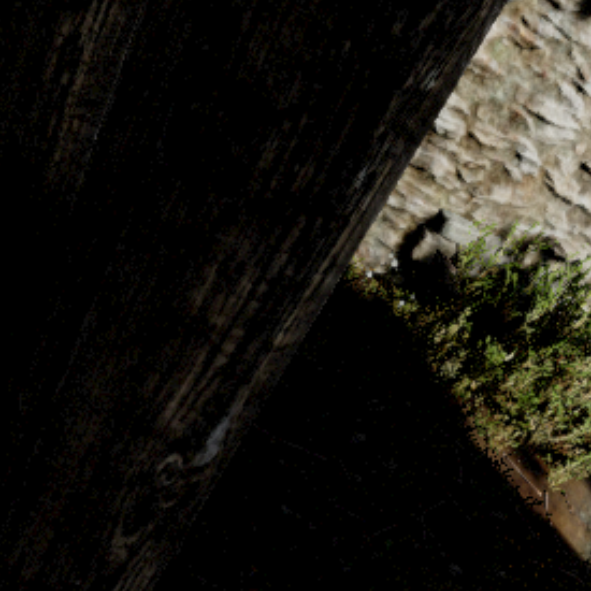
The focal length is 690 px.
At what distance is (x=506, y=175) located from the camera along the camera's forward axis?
4354 mm

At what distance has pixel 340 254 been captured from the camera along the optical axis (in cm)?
118

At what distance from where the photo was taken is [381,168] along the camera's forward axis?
43.1 inches

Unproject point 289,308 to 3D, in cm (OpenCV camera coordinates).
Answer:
(0, 3, 118)

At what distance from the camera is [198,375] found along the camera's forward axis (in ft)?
3.93

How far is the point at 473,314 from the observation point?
461cm

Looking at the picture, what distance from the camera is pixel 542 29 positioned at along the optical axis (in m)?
3.83

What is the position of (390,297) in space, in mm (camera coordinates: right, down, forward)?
(605, 36, 4312)

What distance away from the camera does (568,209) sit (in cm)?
470

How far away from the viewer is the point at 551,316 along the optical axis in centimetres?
432

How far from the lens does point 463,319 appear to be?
4317 mm
